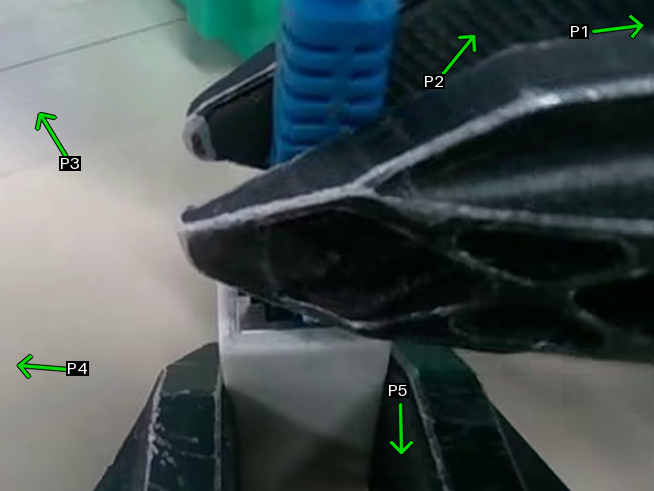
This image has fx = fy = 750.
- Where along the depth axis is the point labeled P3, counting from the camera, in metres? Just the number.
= 0.157
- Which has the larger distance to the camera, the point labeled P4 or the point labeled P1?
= point labeled P4
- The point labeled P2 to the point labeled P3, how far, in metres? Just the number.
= 0.117
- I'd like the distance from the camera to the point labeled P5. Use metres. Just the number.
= 0.072
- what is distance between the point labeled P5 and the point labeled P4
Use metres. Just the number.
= 0.065
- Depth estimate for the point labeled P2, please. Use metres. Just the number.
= 0.067
